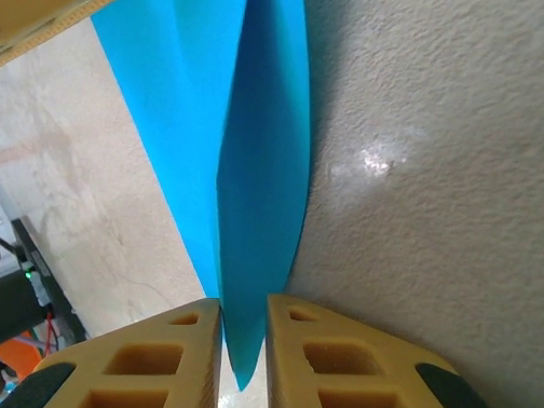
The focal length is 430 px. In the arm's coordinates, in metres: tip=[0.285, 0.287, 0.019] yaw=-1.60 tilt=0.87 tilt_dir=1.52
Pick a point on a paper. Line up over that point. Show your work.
Paper: pixel (205, 44)
Where the gripper would land: (245, 314)
Error right in the picture: about -0.016 m
Error up in the picture: about 0.057 m
Picture right, in the arm's axes = (cos(yaw), sin(yaw)) = (cos(-1.60), sin(-1.60)) = (-0.029, -1.000)
Picture up, in the arm's axes = (-sin(yaw), cos(yaw)) = (1.000, -0.029)
Move = error right * picture right + error up * picture up = -0.016 * (-0.029, -1.000) + 0.057 * (1.000, -0.029) = (0.057, 0.014) m
Target = tip + move = (0.285, 0.287) + (0.057, 0.014) = (0.342, 0.301) m
Length of the move = sqrt(0.057^2 + 0.014^2) = 0.059 m
Lined up before moving (within 0.02 m)? 0.059 >= 0.02, so no
